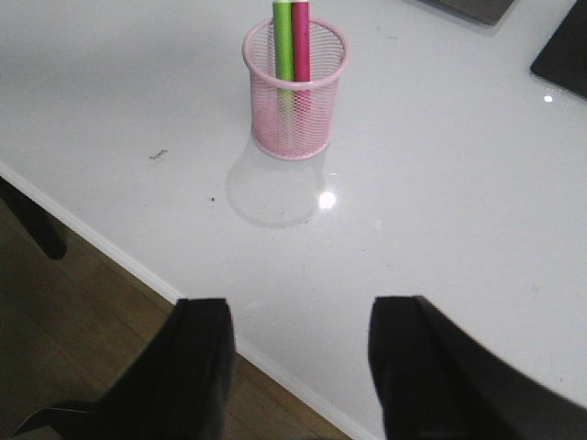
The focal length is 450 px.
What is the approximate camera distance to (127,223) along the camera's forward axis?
39.6 cm

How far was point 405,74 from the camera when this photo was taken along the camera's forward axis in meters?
0.511

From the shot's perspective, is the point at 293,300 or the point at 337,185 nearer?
the point at 293,300

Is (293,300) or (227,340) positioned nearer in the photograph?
(227,340)

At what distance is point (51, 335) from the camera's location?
3.657ft

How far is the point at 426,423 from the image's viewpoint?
3.01 inches

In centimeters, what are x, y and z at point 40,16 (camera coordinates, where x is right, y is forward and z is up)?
(-29.4, 53.6, 22.7)

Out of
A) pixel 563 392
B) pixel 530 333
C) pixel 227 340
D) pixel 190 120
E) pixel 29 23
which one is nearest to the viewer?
pixel 227 340

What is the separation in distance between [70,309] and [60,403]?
0.736 feet

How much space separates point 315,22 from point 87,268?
3.403 feet

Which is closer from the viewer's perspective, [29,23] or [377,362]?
[377,362]

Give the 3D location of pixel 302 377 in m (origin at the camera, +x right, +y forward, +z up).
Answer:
(0.009, 0.335, -0.124)

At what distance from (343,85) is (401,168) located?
4.80 inches

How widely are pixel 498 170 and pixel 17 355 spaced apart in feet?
3.733

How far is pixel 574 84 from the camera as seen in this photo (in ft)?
1.670

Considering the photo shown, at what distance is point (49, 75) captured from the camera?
486 millimetres

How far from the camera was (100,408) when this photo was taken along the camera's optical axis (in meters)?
0.076

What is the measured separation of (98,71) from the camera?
0.493 metres

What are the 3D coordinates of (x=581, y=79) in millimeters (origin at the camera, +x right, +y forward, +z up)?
(329, 514, 147)

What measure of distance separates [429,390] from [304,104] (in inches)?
12.54

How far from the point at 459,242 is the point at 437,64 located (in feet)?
0.759

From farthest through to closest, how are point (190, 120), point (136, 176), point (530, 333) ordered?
point (190, 120), point (136, 176), point (530, 333)

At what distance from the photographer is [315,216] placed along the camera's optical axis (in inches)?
16.04
